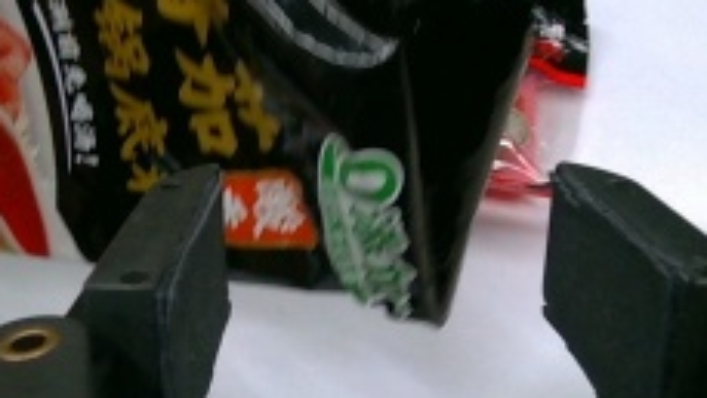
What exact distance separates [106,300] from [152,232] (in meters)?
0.013

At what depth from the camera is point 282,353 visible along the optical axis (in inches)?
8.49

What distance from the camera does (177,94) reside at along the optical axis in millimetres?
154

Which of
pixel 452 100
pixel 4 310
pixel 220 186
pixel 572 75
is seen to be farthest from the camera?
pixel 572 75

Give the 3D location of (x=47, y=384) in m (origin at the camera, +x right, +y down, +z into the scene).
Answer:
(-0.027, 0.016, 0.059)

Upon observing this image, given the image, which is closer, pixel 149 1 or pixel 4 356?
pixel 4 356

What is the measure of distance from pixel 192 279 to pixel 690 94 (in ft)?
0.932

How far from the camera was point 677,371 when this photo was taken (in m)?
0.073

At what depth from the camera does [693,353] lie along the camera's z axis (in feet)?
0.238

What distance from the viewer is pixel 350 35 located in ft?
0.439

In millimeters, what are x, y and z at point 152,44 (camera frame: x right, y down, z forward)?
(-46, -36, 151)

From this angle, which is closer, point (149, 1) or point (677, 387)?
point (677, 387)

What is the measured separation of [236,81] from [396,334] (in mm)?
109

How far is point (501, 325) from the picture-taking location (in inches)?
8.74

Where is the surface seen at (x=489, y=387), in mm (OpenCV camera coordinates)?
(41, 57, 207)

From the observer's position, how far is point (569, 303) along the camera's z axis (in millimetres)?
94

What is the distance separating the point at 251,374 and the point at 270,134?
0.094 m

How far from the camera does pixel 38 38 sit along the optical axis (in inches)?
6.34

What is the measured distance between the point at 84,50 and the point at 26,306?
11.2 cm

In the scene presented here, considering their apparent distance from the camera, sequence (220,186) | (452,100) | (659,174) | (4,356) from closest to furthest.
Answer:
(4,356) < (220,186) < (452,100) < (659,174)

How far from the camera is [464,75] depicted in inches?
5.23

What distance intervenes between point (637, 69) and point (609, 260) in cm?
26.0

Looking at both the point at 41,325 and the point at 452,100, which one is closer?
the point at 41,325
